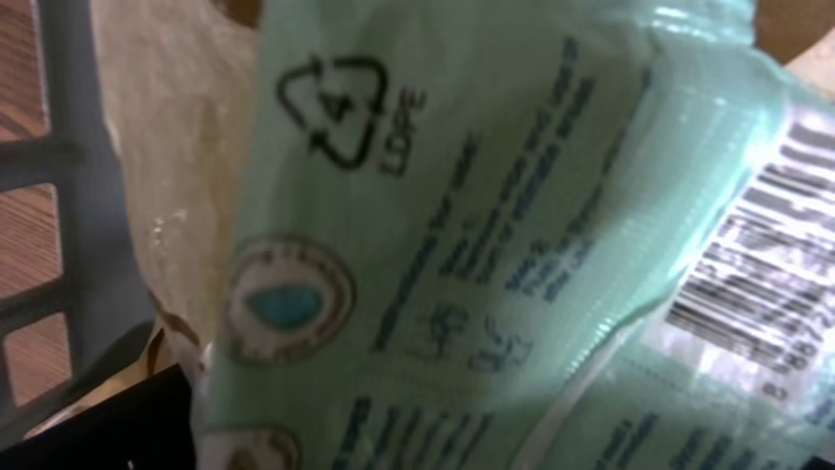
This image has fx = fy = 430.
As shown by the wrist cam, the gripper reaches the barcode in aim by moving up.
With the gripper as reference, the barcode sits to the right.
